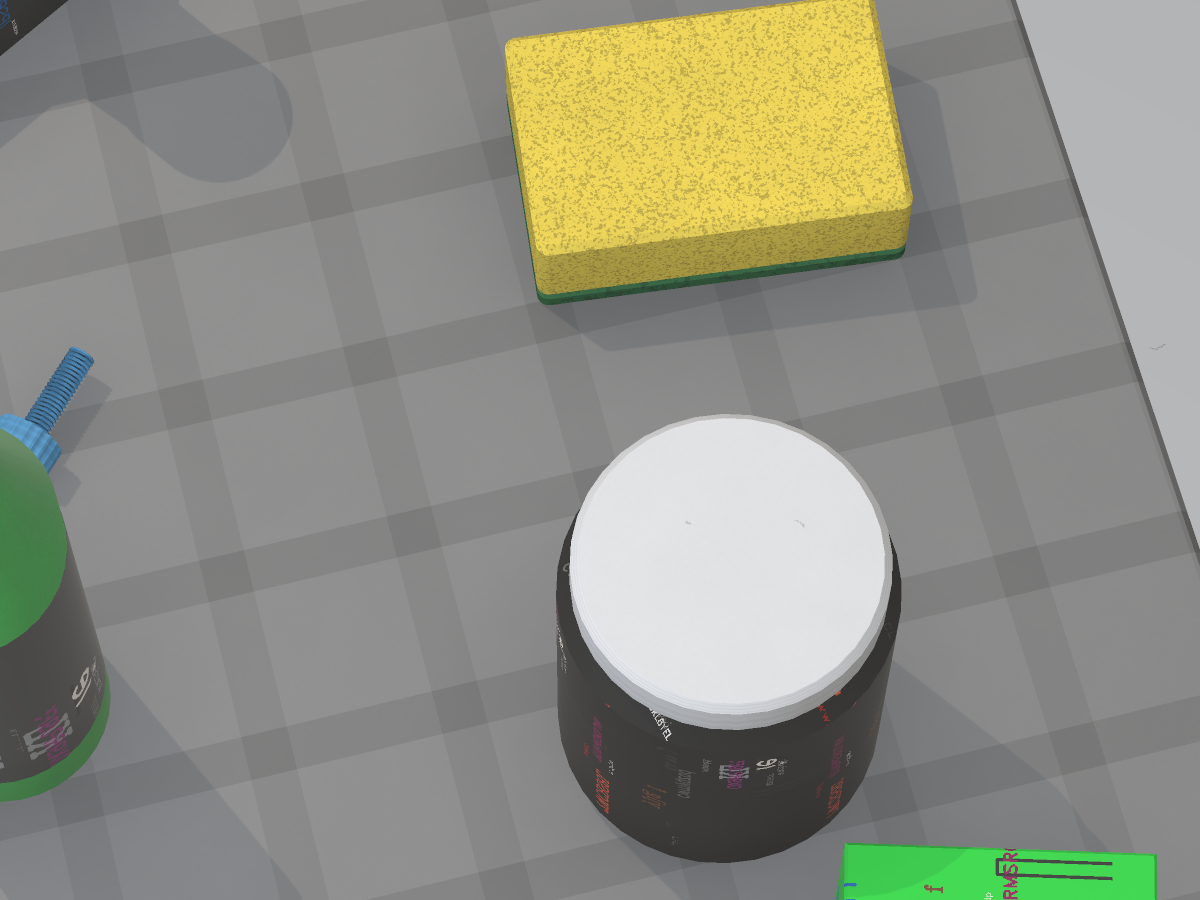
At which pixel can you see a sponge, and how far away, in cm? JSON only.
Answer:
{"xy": [707, 149], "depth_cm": 119.3}

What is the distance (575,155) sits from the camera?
3.912 feet

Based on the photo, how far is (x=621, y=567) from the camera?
3.481 feet

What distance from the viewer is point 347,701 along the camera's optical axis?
1168 millimetres

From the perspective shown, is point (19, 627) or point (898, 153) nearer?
point (19, 627)

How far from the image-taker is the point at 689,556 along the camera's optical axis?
106.2 centimetres

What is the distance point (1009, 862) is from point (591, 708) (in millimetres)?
110

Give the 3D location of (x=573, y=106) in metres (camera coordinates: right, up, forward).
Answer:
(-0.007, 0.094, 1.198)

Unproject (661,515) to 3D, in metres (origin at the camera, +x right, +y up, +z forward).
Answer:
(0.015, -0.016, 1.066)

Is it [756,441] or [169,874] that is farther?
[169,874]

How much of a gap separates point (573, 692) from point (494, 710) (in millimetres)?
76

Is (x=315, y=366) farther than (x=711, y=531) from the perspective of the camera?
Yes

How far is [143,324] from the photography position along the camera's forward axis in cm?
121.1

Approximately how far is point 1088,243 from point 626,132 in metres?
0.134

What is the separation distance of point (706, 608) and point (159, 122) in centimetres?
26.6

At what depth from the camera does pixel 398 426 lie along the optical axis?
119.9 cm

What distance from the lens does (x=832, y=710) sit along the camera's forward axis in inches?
41.97

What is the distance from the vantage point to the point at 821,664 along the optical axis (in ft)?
3.449
